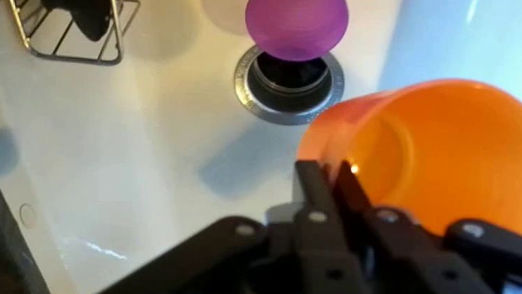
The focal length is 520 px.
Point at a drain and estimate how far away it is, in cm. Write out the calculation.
Position in the image: (287, 90)
Edges: (234, 81), (341, 93)
Apparent span = √((341 - 234)² + (93 - 81)²) = 108 px
Actual span ≈ 11.3 cm
Depth = focal length × actual span / apparent span = 520 × 11.3 / 108 = 54.4 cm
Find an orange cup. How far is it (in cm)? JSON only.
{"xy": [474, 157], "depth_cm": 18.9}
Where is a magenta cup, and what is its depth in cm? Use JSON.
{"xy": [296, 13], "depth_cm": 41.9}
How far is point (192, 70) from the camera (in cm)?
55.0
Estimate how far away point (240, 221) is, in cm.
12.4
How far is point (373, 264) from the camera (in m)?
0.13
